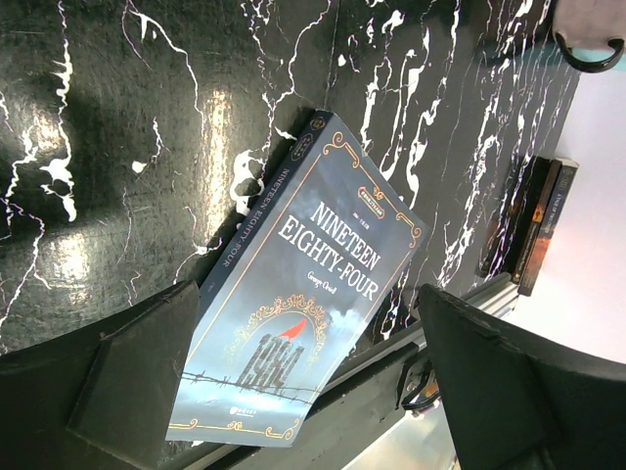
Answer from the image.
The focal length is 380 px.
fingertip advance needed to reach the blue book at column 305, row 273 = 0.06 meters
